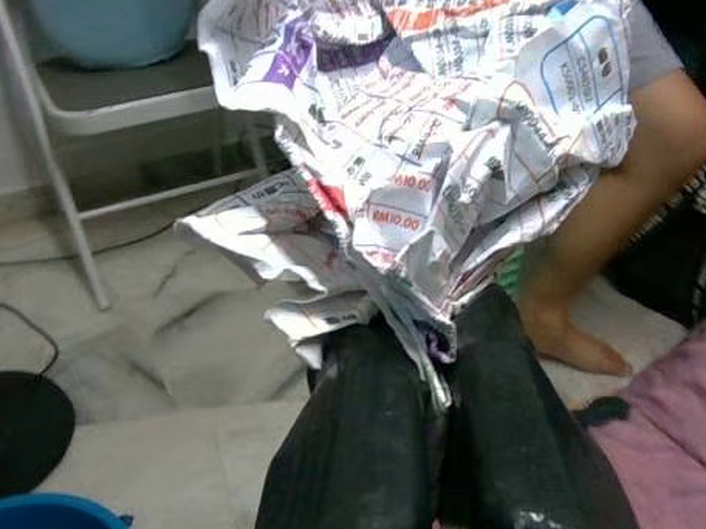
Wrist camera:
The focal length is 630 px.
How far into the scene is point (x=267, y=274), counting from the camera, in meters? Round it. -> About 0.09 m.
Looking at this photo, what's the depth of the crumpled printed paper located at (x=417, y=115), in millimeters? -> The depth is 97 mm.
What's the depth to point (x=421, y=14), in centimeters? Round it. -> 11 cm from the camera.
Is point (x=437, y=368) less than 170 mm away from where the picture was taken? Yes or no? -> Yes
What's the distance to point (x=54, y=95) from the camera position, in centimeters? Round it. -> Depth: 109 cm.
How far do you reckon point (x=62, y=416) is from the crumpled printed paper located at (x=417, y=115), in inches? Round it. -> They're about 41 in apart.
